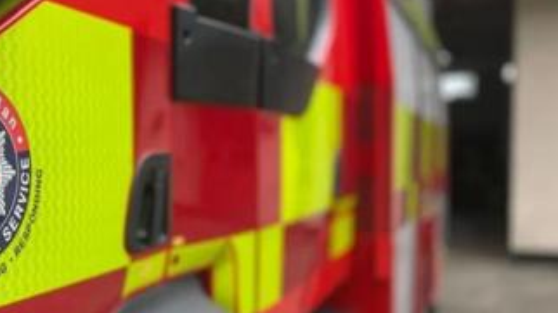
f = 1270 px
What depth does the camera see the black plastic moulding at (x=236, y=66) at?
Answer:
3.09m
